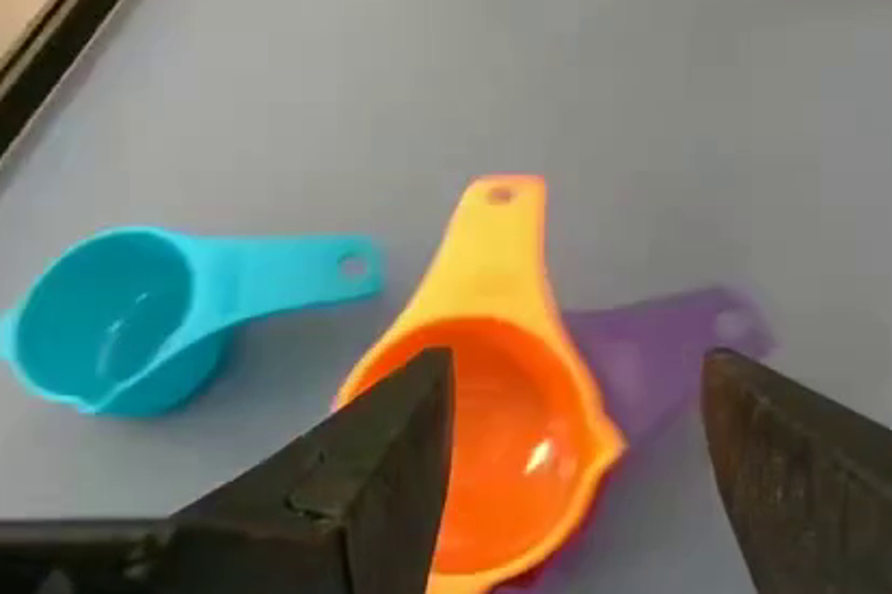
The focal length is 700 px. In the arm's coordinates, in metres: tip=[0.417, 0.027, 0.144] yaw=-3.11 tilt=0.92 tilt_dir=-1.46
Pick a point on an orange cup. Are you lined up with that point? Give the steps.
Orange cup: at (491, 430)
Spot straight below the gripper: (589, 507)
Error right in the image ~ -0.030 m
Error up in the image ~ 0.031 m
Image right, in the arm's axes = (cos(yaw), sin(yaw)) = (cos(-3.11), sin(-3.11)) = (-1.000, -0.032)
Image up, in the arm's axes = (-sin(yaw), cos(yaw)) = (0.032, -1.000)
Move = error right * image right + error up * image up = -0.030 * (-1.000, -0.032) + 0.031 * (0.032, -1.000) = (0.031, -0.030) m
Target = tip + move = (0.417, 0.027) + (0.031, -0.030) = (0.448, -0.003) m
Distance to move = sqrt(0.031**2 + (-0.030)**2) = 0.043 m
Lined up (within 0.02 m)? 0.043 >= 0.02, so no
